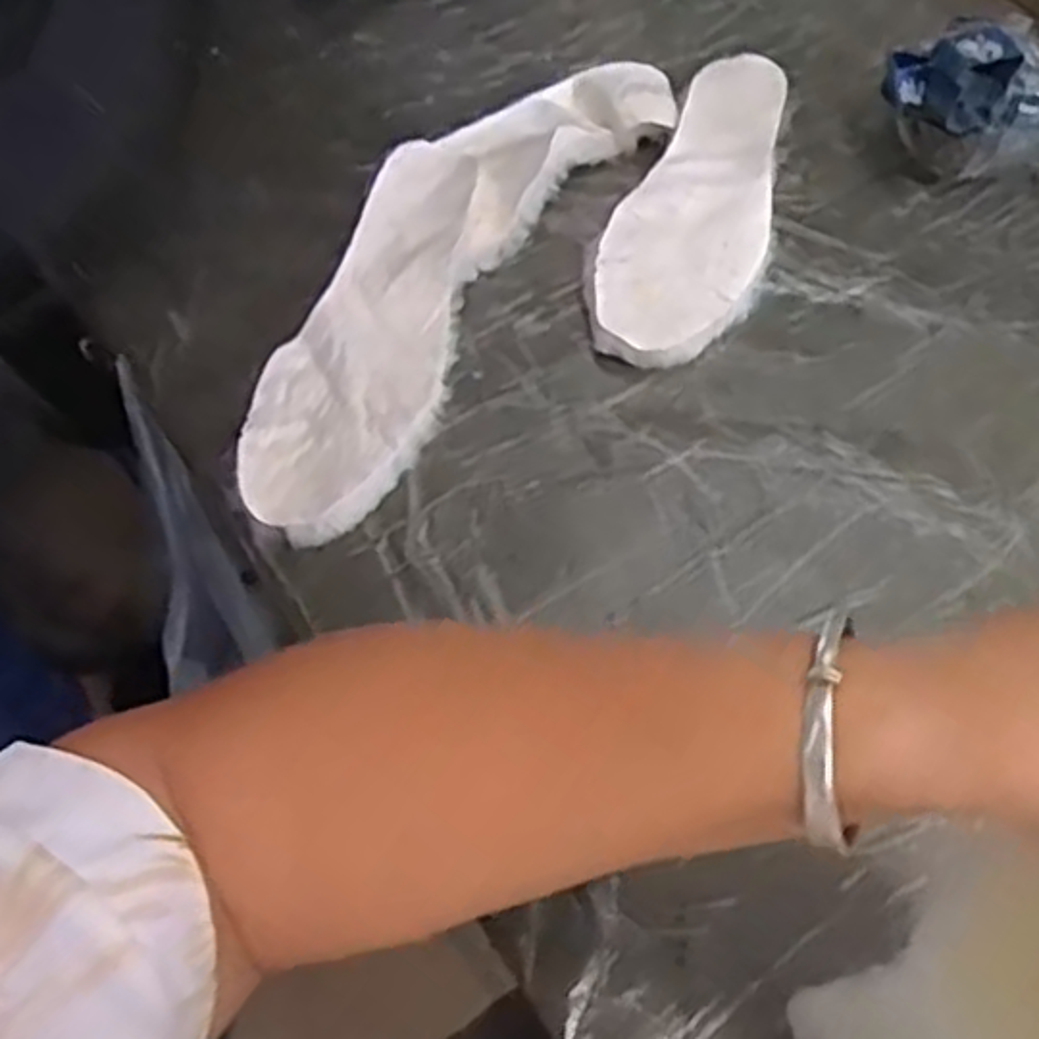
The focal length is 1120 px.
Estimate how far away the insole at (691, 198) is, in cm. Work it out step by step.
Edge pixels: (781, 68), (612, 359)
True size ≈ 21.1 cm
Size in pixels = √((781 - 612)² + (359 - 68)²) = 337 px
Depth = focal length × true size / size in pixels = 1120 × 21.1 / 337 = 70.1 cm
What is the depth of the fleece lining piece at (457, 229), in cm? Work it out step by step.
Edge pixels: (619, 63), (260, 527)
True size ≈ 35.0 cm
Size in pixels = √((619 - 260)² + (527 - 63)²) = 587 px
Depth = focal length × true size / size in pixels = 1120 × 35.0 / 587 = 66.8 cm
